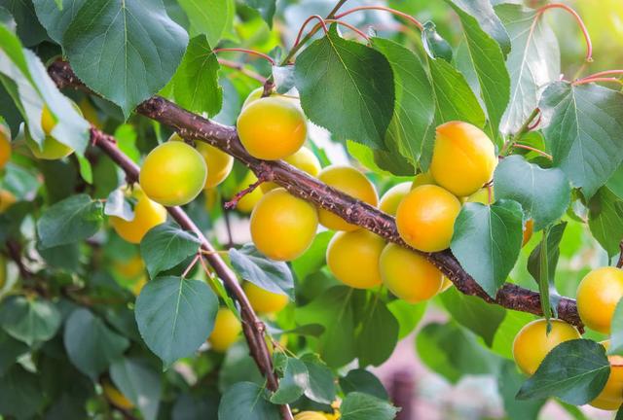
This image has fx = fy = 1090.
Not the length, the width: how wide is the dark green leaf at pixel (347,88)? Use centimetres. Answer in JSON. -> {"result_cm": 7.2}
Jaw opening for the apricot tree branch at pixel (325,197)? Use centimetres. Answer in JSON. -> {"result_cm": 1.0}
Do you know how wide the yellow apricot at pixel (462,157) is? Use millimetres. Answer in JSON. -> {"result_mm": 42}
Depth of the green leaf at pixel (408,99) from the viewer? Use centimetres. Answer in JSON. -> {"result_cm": 61.8}
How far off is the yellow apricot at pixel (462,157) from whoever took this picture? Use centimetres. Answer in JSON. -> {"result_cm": 61.6}
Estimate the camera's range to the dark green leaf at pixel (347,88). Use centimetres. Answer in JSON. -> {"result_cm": 61.7}
